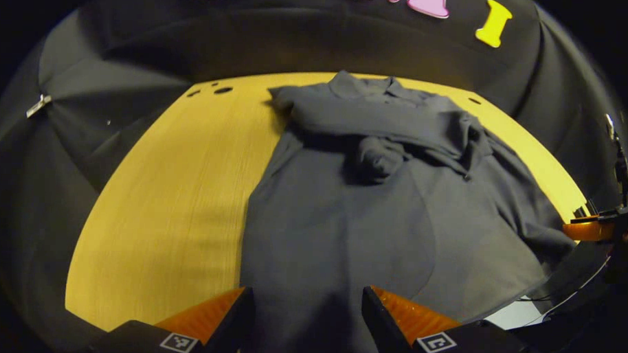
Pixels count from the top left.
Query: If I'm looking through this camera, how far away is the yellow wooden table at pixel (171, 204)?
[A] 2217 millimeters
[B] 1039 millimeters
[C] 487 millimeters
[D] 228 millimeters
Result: [D]
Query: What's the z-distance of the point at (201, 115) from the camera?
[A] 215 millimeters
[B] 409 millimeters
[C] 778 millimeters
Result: [B]
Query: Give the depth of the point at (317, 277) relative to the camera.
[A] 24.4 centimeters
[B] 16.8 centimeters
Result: [B]
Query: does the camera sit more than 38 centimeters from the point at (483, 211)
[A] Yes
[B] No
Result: [B]
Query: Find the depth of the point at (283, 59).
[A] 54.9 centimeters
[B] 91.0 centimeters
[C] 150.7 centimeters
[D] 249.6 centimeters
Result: [A]
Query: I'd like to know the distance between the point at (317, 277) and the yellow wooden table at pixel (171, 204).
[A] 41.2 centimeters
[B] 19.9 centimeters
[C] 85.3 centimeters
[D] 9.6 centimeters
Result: [B]
